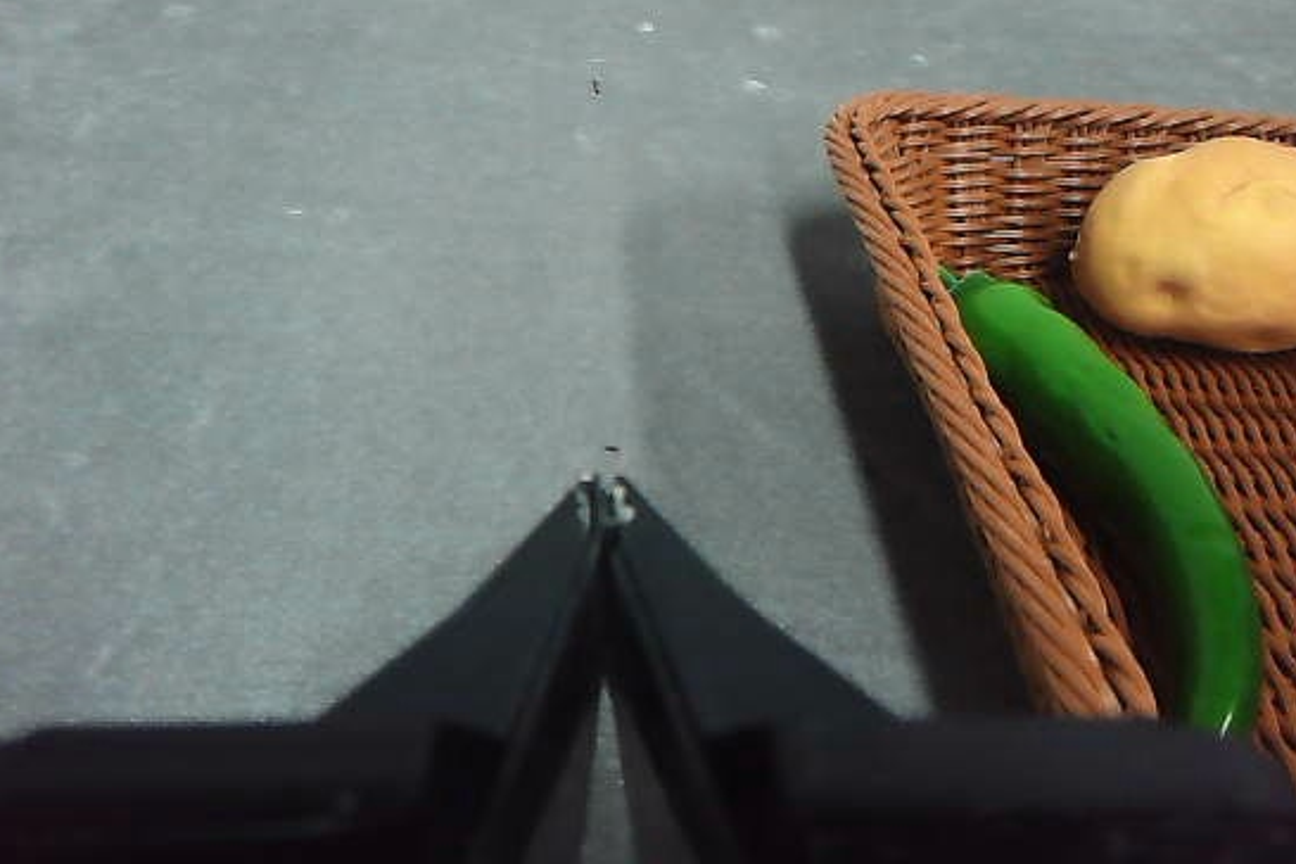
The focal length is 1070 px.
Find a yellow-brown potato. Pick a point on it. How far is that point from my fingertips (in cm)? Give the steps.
Where the fingertips would meet: at (612, 554), depth ≈ 12.3 cm
Yellow-brown potato: at (1211, 245), depth ≈ 30.6 cm
Ahead = object depth − fingertip depth = 30.6 − 12.3 = 18.3 cm
Right of the fingertips ≈ 17.0 cm
Down from the fingertips ≈ -4.4 cm
Total distance = √(ahead² + right² + down²) = √(18.3² + 17.0² + (-4.4)²) = 25.4 cm
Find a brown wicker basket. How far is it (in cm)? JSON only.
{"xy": [957, 181], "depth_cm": 36.9}
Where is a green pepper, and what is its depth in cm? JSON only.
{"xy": [1133, 483], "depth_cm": 25.2}
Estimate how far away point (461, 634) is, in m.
0.092
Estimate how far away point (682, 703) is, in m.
0.081
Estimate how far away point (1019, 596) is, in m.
0.197
